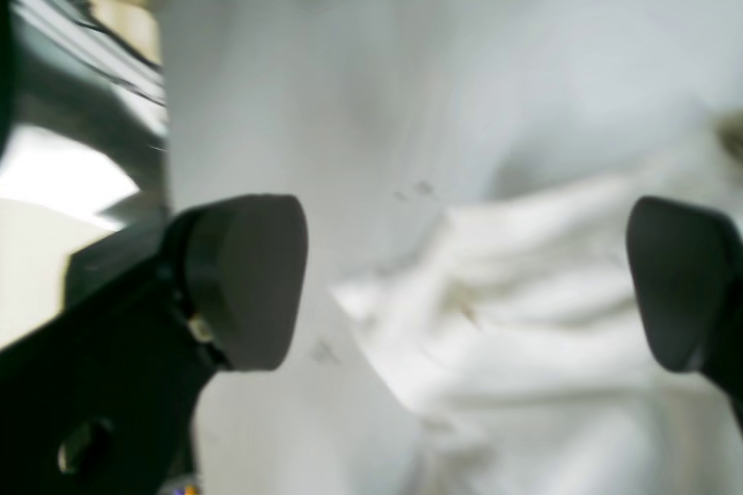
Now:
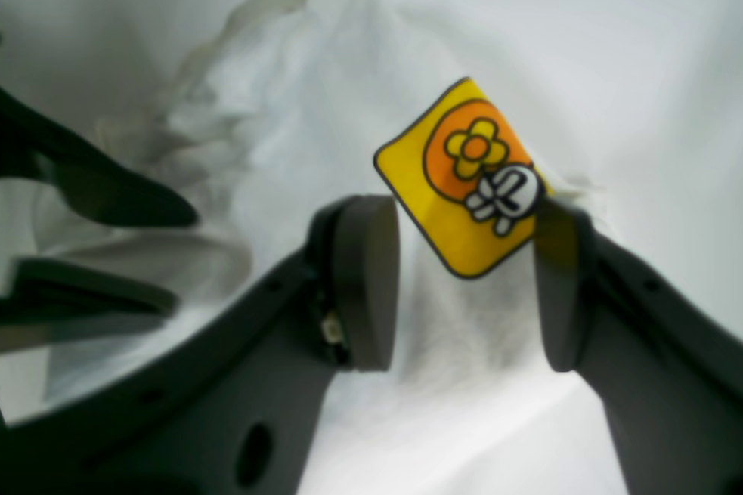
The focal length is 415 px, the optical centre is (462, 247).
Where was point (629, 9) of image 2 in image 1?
out of view
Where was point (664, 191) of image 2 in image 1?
out of view
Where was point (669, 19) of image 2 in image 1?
out of view
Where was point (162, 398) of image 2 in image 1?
on the gripper
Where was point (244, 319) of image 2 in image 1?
on the gripper
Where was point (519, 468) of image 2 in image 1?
out of view
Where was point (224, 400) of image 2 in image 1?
on the gripper
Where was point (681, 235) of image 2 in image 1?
out of view
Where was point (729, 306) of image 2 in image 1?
out of view
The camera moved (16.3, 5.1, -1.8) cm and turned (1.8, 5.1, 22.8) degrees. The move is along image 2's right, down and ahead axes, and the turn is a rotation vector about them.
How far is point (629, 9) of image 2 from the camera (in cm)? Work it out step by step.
In image 1: out of view, so can't triangulate
Estimated depth ≈ 19.8 cm
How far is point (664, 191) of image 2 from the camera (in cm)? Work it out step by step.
In image 1: out of view, so can't triangulate
Estimated depth ≈ 17.7 cm
